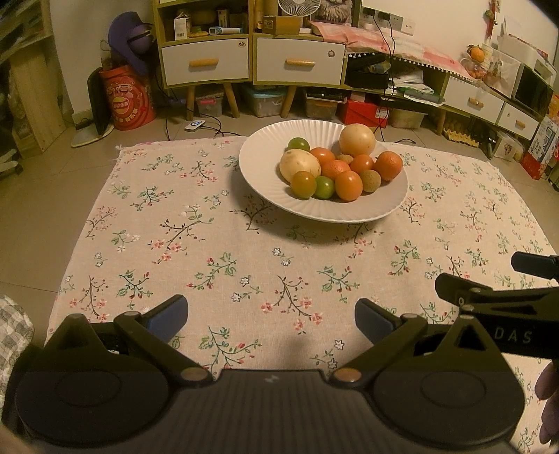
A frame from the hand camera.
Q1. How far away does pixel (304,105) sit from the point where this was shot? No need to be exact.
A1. The depth is 113 centimetres.

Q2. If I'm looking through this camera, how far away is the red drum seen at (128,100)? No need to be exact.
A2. Roughly 96 centimetres from the viewpoint.

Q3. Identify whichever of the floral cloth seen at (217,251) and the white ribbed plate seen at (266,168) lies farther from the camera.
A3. It's the white ribbed plate.

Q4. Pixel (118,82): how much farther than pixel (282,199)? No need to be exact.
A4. Around 62 centimetres, I think.

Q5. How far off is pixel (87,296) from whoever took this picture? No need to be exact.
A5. Maybe 21 centimetres.

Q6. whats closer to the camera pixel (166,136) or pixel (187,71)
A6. Pixel (187,71), by the look of it.

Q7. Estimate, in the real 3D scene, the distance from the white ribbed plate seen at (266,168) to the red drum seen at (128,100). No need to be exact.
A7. roughly 110 centimetres

